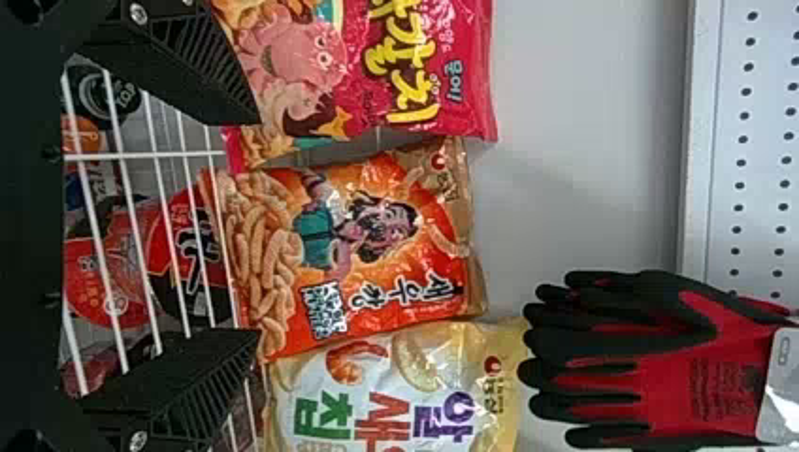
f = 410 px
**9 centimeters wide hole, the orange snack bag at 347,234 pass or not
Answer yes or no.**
no

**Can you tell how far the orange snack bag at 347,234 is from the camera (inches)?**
It's about 13.0 inches away.

